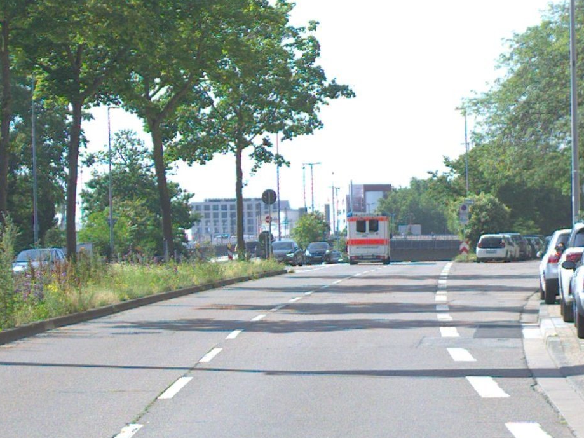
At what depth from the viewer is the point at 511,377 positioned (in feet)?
77.8

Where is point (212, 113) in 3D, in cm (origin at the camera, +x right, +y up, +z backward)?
(-285, 374, -7791)

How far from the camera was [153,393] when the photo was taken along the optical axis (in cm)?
2155

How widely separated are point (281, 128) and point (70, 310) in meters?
40.4

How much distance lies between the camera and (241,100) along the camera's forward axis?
255 feet

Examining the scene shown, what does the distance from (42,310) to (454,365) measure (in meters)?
11.5

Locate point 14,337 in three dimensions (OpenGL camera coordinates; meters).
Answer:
(-4.03, -1.71, -31.63)

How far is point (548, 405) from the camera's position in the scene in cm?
1996

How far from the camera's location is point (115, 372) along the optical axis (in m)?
25.0

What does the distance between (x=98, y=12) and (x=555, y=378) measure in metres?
18.9

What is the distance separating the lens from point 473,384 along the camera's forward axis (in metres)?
22.5

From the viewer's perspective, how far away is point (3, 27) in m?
40.1

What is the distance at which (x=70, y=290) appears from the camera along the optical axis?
38750mm

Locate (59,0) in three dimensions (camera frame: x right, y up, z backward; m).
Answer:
(-4.28, 4.00, -40.22)

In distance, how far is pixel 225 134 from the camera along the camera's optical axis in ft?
261
